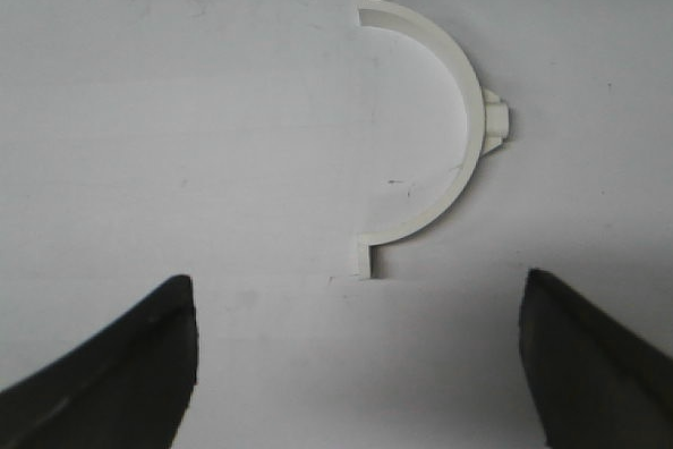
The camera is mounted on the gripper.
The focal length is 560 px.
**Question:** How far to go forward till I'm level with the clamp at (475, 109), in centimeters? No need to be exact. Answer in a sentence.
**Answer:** Measured along the approach axis, the fingertips are short of the clamp at (475, 109) by 17 centimeters.

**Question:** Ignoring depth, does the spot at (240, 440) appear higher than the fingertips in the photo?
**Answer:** No.

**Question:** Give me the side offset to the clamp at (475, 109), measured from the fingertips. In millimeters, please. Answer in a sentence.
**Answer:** Relative to the jaws, the side-to-side position of the clamp at (475, 109) is 53 millimeters to the right.

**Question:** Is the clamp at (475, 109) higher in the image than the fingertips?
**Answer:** Yes.

